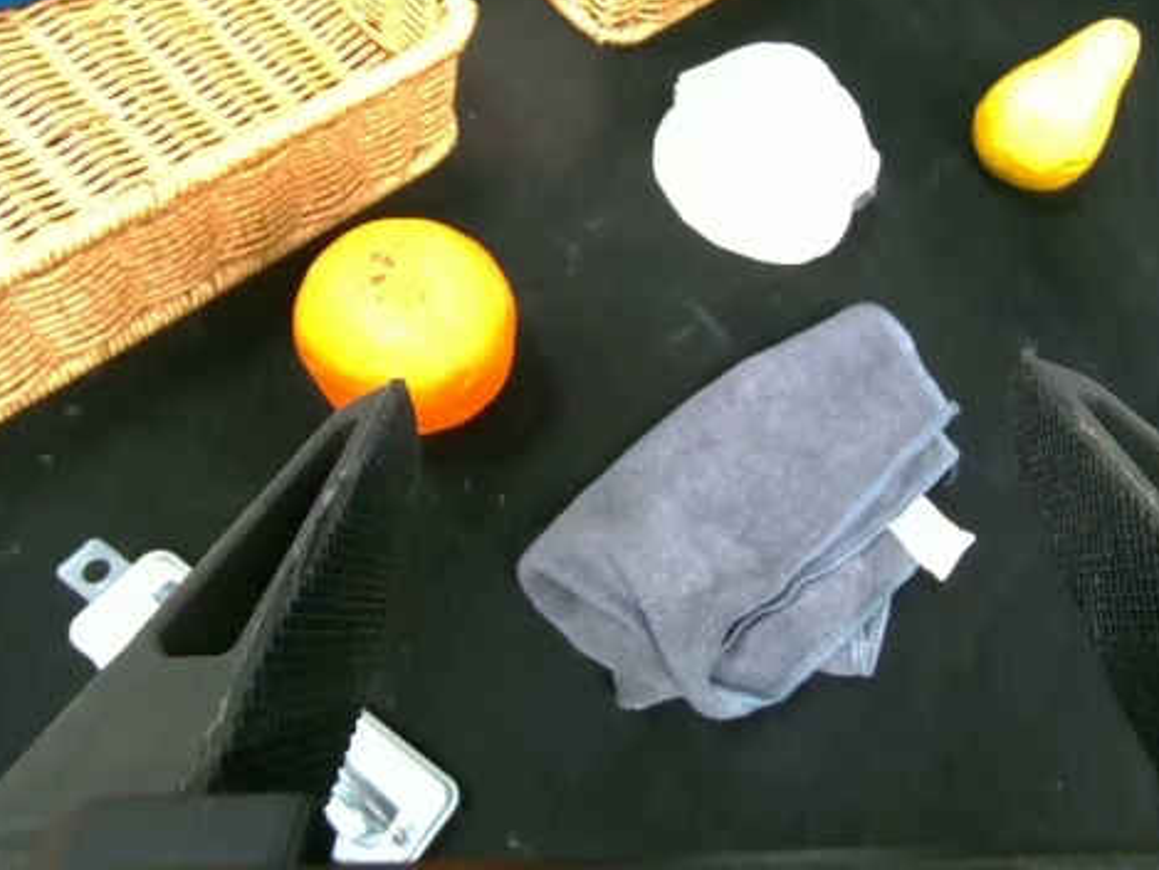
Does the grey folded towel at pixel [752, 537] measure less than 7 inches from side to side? Yes.
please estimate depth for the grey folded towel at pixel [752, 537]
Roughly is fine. Roughly 29 centimetres.
